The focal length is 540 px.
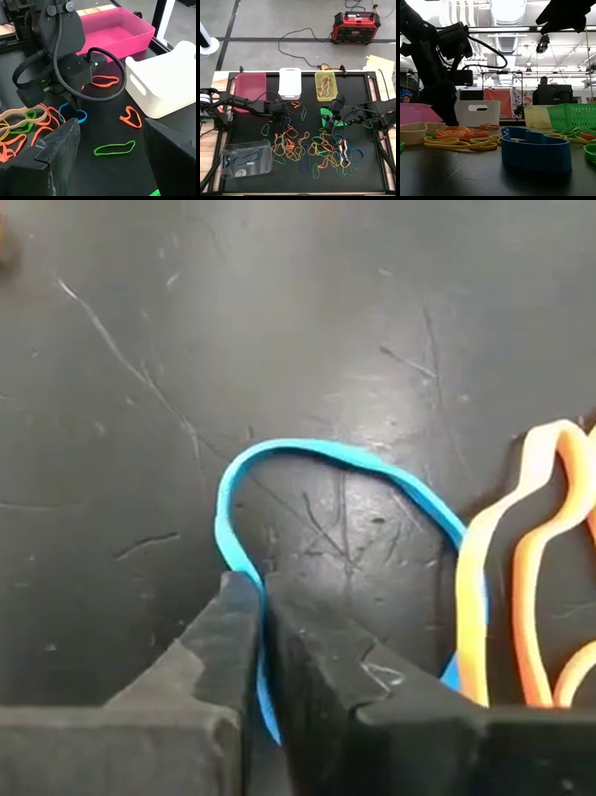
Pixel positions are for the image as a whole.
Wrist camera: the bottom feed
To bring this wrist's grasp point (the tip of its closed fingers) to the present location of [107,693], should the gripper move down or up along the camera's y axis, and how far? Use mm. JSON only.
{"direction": "down", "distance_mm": 21}

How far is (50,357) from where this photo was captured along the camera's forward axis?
0.109m

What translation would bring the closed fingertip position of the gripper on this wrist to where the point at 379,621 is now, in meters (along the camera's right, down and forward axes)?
(0.024, 0.005, 0.004)

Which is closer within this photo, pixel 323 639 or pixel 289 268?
pixel 323 639

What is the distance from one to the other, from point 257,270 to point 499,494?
7.0 centimetres

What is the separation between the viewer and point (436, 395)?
119mm

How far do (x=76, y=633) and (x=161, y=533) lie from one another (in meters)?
0.027

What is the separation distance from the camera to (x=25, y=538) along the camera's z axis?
10.6 centimetres

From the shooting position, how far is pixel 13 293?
109mm

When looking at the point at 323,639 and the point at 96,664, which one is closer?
the point at 323,639

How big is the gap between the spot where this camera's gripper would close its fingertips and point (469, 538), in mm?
43

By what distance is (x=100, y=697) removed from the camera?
4.14 inches

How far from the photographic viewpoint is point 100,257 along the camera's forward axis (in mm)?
112

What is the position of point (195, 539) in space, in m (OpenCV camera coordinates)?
(-0.021, 0.009, 0.110)

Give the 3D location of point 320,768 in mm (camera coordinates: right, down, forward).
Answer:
(3, 35, 70)

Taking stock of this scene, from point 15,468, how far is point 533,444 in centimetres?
10.9

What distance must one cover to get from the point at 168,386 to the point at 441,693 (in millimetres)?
80

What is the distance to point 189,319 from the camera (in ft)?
0.373

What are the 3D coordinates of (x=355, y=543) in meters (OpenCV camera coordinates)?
(0.011, 0.009, 0.114)

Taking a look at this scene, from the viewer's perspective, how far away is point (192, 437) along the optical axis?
4.41 inches

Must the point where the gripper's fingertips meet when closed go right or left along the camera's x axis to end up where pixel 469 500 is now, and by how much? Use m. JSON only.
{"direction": "right", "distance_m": 0.043}

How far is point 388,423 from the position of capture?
0.117 meters

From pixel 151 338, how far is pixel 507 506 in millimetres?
82

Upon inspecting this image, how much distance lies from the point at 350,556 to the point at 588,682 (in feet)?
0.176

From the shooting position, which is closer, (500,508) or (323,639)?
(323,639)
